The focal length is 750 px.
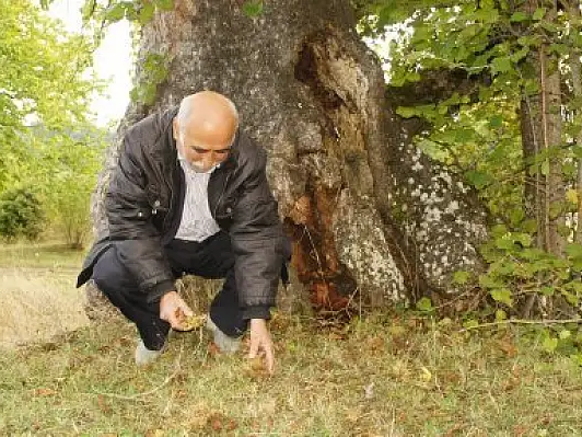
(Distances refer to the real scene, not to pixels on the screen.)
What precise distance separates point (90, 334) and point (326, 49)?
247 cm

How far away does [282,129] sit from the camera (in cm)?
478

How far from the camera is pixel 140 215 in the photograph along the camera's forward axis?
3.67 m

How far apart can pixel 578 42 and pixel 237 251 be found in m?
2.16

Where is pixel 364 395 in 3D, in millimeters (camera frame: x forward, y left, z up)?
(3550, -349, -839)

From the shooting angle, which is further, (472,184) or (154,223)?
(472,184)

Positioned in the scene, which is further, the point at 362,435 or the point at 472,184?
the point at 472,184

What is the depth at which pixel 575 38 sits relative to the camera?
4119mm

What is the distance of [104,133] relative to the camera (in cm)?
2287

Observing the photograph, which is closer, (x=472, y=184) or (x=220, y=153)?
(x=220, y=153)

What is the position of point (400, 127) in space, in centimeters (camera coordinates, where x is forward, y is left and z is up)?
(534, -78, 65)

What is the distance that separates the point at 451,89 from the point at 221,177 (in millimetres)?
2546

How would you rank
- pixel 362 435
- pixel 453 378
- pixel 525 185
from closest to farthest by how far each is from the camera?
pixel 362 435 < pixel 453 378 < pixel 525 185

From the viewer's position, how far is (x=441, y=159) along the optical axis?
18.2 ft

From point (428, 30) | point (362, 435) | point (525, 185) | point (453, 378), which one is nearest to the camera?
point (362, 435)

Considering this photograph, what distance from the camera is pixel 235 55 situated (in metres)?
4.94

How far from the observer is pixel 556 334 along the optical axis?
4388 mm

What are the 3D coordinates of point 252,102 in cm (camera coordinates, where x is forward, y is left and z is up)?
(486, 25, 76)

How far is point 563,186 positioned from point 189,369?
2589mm

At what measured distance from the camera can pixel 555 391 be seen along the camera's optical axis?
3.60m

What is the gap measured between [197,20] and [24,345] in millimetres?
2476

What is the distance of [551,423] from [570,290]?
140 cm

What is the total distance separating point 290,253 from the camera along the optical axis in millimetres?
3996
